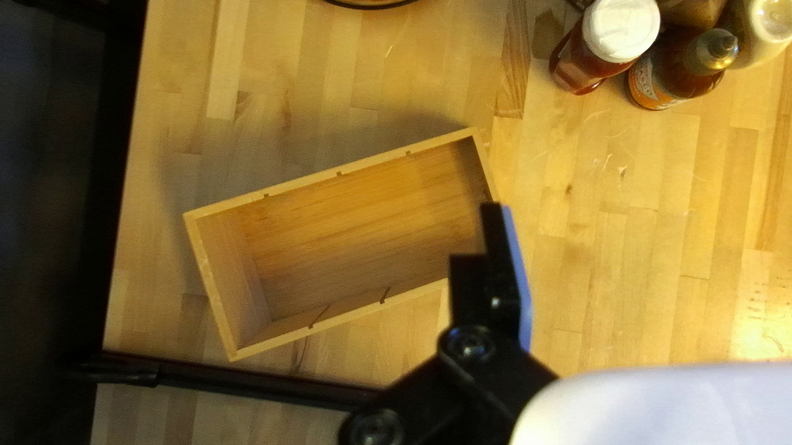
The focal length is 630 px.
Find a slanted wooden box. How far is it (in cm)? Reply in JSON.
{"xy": [320, 248], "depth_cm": 61.4}
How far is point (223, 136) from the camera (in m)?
0.63
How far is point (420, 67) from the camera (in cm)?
61.9
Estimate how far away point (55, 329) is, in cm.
77.4
